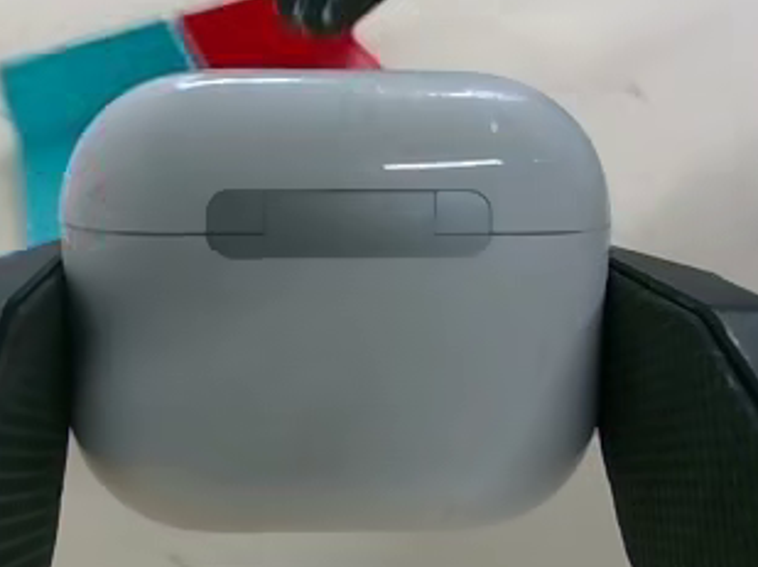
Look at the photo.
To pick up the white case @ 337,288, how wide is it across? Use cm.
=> 5.0 centimeters wide.
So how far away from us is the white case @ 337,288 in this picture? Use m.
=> Around 0.088 meters.
